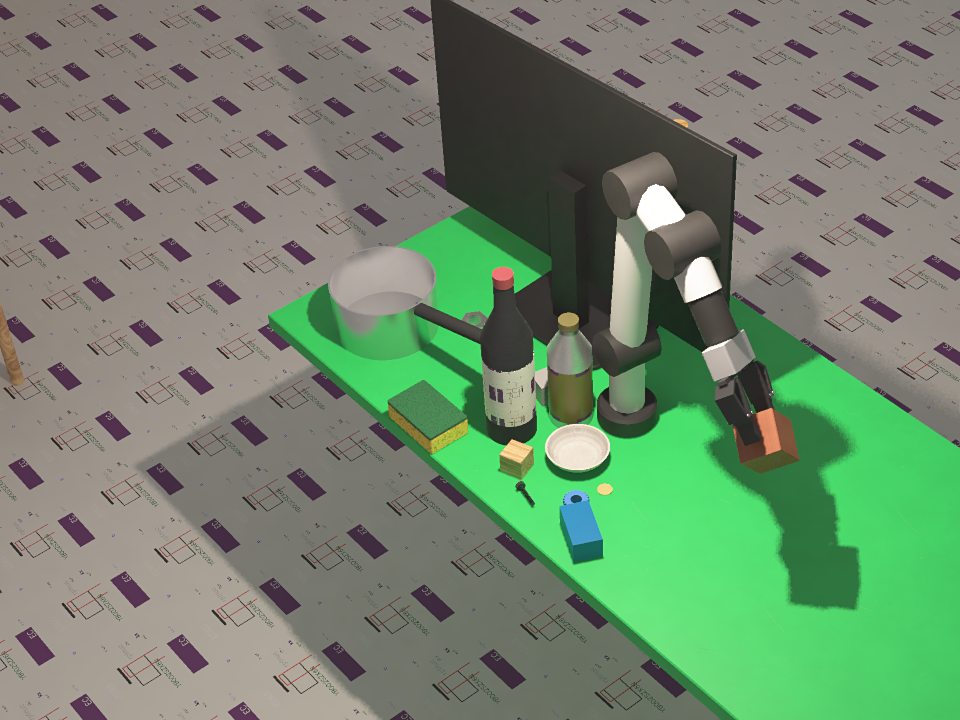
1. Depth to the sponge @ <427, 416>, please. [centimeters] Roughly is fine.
271
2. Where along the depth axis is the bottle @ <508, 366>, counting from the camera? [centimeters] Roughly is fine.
260
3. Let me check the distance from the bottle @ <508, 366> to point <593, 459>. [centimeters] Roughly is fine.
20
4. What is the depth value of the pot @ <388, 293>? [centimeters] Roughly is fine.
297
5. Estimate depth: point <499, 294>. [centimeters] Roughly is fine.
254
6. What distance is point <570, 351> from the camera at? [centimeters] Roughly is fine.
263
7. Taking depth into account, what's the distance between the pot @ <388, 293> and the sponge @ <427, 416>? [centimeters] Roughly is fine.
33
